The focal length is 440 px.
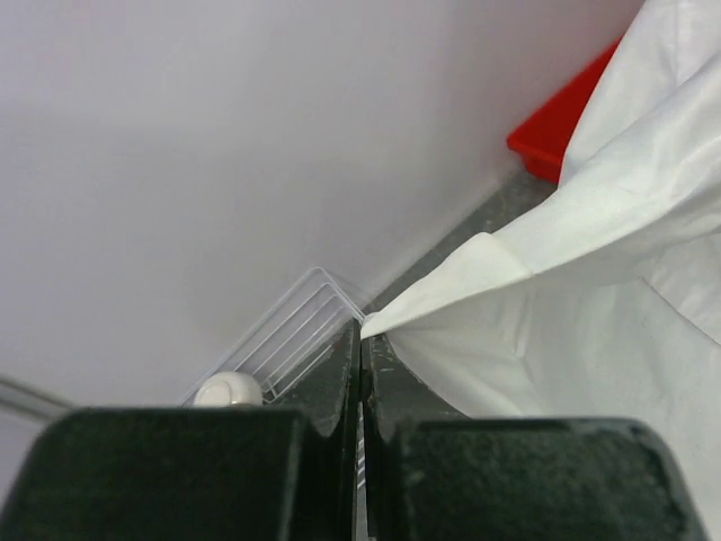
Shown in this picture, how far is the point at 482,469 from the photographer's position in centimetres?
3.1

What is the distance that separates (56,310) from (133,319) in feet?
0.31

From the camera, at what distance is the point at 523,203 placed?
0.76m

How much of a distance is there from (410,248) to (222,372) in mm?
391

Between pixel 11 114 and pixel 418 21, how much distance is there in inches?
19.83

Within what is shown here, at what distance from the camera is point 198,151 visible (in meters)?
0.56

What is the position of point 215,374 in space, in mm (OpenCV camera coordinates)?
(-240, 163, 699)

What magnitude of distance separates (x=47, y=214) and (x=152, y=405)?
0.35m

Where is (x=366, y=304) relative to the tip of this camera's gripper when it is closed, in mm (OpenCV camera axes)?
(1, 40, 643)

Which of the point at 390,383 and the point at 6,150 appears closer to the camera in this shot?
the point at 390,383

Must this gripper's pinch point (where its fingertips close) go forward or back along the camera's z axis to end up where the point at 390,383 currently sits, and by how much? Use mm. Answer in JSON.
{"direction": "back", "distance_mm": 60}

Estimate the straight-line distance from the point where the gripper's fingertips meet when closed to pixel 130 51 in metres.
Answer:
0.49

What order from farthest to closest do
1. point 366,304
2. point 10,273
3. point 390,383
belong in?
point 366,304 → point 10,273 → point 390,383

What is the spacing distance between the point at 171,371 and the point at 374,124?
501 millimetres

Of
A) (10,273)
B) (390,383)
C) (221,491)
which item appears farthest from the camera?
(10,273)

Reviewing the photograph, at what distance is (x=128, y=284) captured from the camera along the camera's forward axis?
0.60 metres

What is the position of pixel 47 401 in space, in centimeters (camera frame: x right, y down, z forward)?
(-45.0, 18.3, 61.5)

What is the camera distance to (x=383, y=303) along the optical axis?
77.2 cm

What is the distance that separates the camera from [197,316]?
0.68m

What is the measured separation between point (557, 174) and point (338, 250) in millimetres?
371

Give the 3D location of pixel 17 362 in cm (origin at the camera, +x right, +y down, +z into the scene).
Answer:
(-46.7, 12.0, 58.3)

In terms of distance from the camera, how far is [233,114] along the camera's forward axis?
560 millimetres

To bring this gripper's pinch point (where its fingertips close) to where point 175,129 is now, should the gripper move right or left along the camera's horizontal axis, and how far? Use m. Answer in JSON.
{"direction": "left", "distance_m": 0.234}

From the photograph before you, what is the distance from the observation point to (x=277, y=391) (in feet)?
2.51

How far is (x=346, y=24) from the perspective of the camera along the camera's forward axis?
567 millimetres

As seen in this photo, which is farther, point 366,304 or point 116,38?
point 366,304

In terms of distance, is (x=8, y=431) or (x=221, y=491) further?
(x=8, y=431)
